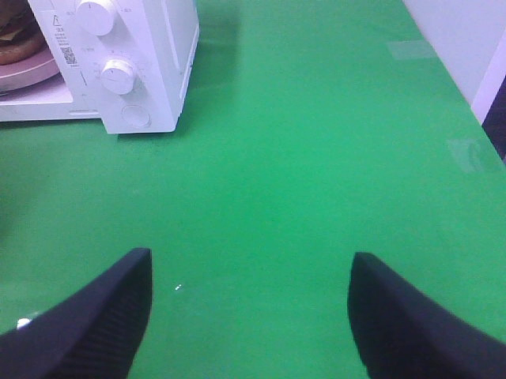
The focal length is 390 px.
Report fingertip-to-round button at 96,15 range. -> approximately 36.5 centimeters
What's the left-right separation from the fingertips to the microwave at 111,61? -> left 15.0 centimeters
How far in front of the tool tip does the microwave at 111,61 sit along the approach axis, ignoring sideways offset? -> approximately 36.1 centimeters
